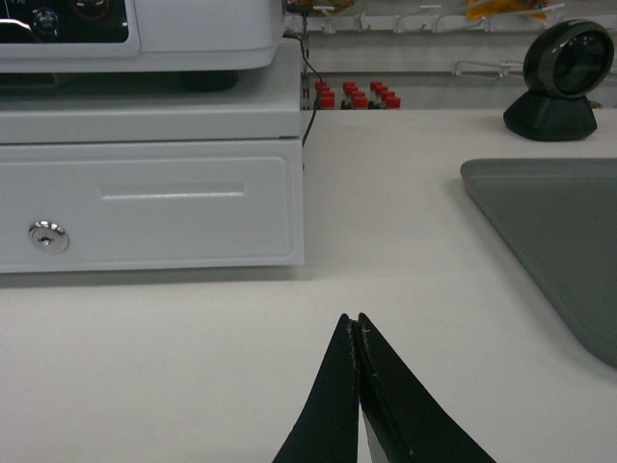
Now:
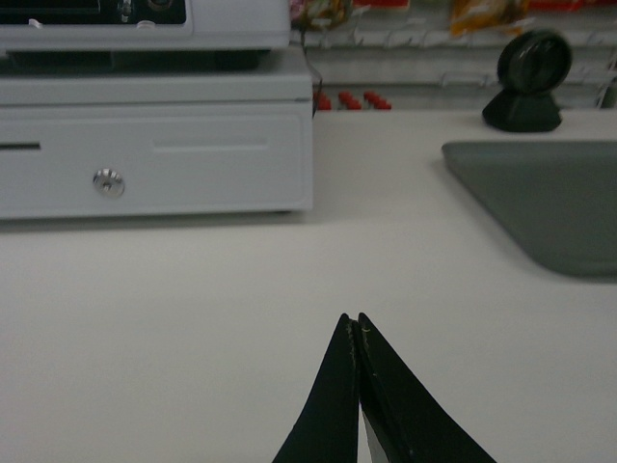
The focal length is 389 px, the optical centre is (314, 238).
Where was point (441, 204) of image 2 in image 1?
[460, 244]
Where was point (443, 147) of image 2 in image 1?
[463, 166]
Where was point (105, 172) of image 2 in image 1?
[43, 223]
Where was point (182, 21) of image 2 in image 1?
[124, 38]
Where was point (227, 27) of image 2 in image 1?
[186, 44]
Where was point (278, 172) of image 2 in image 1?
[260, 221]
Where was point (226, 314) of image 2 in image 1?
[182, 435]
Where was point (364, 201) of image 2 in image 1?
[369, 240]
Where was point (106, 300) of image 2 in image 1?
[31, 406]
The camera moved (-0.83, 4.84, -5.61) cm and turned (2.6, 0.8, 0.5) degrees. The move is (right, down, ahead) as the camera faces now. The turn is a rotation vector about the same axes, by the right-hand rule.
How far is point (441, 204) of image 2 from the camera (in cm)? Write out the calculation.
Match in image 1: (460, 244)
Lens distortion: small
Corrected for the turn = (460, 244) rotated by (-2.6, -0.8, -0.5) degrees = (454, 260)
Parallax in y = 260 − 204 = 56 px
Pixels from centre = 260 − 238 = 22 px
Depth = (focal length × move down − pixels from centre × move ahead) / parallax = (389 × 4.84 − 22 × (-5.61)) / 56 = (1882.76 − (-123.42)) / 56 = 2006.18 / 56 = 35.8 cm
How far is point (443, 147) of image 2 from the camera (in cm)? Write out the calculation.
Match in image 1: (463, 166)
Lens distortion: small
Corrected for the turn = (463, 166) rotated by (-2.6, -0.8, -0.5) degrees = (455, 183)
Parallax in y = 183 − 147 = 36 px
Pixels from centre = 183 − 238 = -55 px
Depth = (focal length × move down − pixels from centre × move ahead) / parallax = (389 × 4.84 − (-55) × (-5.61)) / 36 = (1882.76 − 308.55) / 36 = 1574.21 / 36 = 43.7 cm
